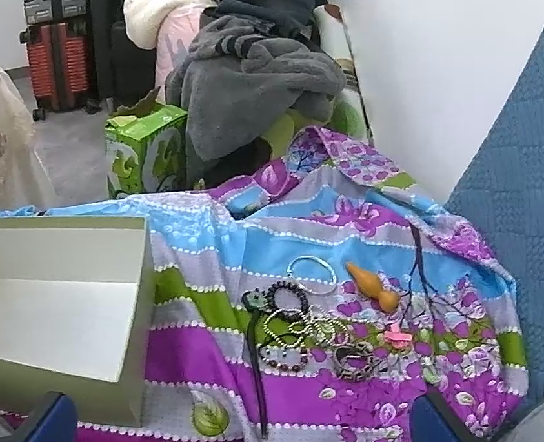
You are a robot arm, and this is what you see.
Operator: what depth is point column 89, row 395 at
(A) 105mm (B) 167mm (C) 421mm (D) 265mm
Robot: D
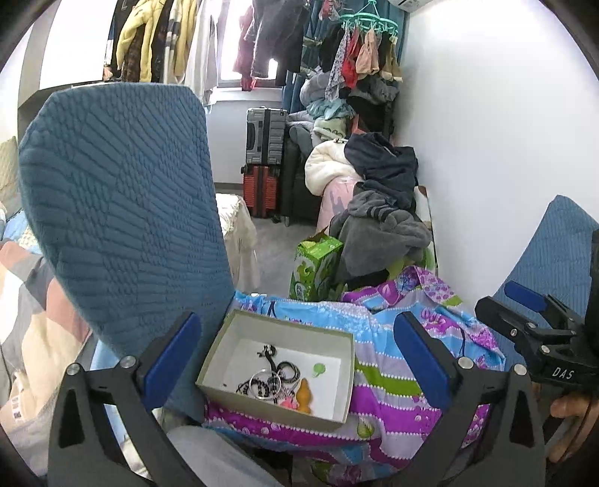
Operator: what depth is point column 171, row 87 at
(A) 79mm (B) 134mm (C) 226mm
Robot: C
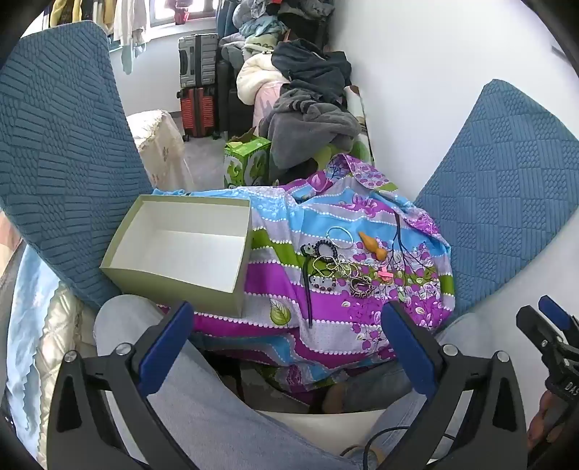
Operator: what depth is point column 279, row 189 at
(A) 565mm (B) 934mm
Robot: A
